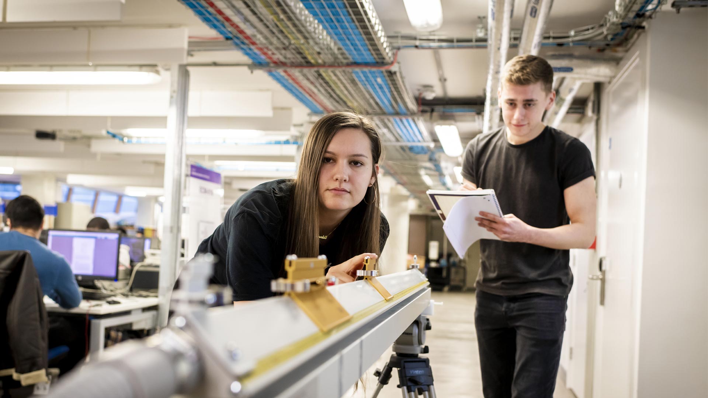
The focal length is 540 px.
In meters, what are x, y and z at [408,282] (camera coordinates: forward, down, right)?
(1.30, 0.20, 0.13)

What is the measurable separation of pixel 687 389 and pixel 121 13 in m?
4.00

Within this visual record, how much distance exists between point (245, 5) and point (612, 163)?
2596mm

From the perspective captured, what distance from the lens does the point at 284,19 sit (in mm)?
3207

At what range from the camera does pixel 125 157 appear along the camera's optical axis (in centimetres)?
1134

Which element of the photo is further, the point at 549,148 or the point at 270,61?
the point at 270,61

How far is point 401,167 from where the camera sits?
837 centimetres

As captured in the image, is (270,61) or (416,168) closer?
(270,61)

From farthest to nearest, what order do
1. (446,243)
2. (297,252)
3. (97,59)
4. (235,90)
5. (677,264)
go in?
1. (446,243)
2. (235,90)
3. (97,59)
4. (677,264)
5. (297,252)

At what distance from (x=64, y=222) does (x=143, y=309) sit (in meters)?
6.52

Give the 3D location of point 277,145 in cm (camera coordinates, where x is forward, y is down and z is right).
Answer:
(905, -91, -129)

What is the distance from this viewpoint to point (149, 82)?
14.6 ft

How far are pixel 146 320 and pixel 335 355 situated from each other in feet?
11.8

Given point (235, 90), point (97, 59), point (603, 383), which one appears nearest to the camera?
point (603, 383)

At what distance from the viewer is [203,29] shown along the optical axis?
454cm

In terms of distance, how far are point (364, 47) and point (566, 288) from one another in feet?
8.22

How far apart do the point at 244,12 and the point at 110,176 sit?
39.6 feet

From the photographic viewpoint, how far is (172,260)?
4094 millimetres

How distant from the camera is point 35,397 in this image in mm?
528

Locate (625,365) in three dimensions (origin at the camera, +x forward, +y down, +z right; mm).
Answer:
(2941, 908, 1482)

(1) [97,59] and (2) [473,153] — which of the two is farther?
(1) [97,59]

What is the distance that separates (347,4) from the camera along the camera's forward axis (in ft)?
9.80

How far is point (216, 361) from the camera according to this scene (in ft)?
1.39
